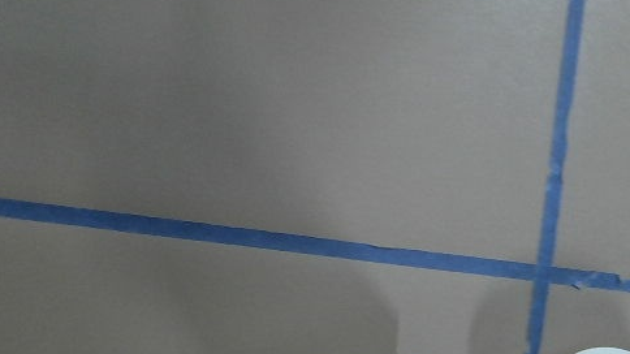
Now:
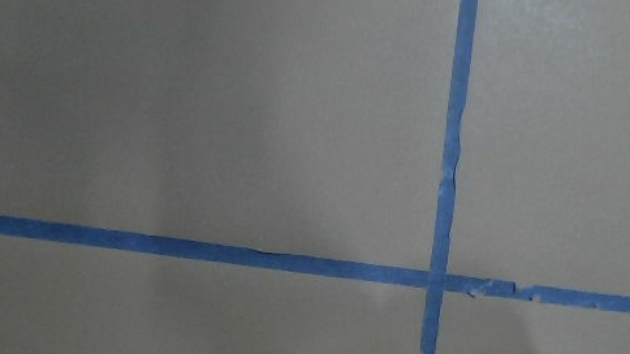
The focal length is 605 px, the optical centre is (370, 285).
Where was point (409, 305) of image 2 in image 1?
[515, 297]
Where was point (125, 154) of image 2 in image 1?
[254, 154]
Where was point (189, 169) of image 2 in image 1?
[312, 168]
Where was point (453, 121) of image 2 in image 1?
[560, 119]
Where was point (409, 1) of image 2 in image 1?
[519, 5]
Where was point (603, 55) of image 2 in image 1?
out of view
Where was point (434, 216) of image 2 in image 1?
[541, 211]
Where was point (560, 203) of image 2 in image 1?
out of view
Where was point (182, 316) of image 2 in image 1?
[305, 307]
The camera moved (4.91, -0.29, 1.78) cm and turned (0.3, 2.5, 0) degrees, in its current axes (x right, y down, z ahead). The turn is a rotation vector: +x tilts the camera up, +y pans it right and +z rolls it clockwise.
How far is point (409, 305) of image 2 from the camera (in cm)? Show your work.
Match in image 1: (515, 297)
Lens distortion: small
Corrected for the turn = (515, 297) rotated by (-0.3, -2.5, 0) degrees = (487, 300)
Disparity in x = 487 - 409 = 78 px
Pixels from centre = 487 - 370 = 117 px
Depth = (focal length · move right - pixels from centre · move ahead) / disparity = (605 · 4.91 - 117 · 1.78) / 78 = (2970.55 - 208.26) / 78 = 2762.29 / 78 = 35.4 cm
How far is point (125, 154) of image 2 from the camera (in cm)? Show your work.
Match in image 1: (254, 154)
Lens distortion: small
Corrected for the turn = (254, 154) rotated by (-0.3, -2.5, 0) degrees = (227, 156)
Disparity in x = 227 - 125 = 102 px
Pixels from centre = 227 - 370 = -143 px
Depth = (focal length · move right - pixels from centre · move ahead) / disparity = (605 · 4.91 - (-143) · 1.78) / 102 = (2970.55 - (-254.54)) / 102 = 3225.09 / 102 = 31.6 cm
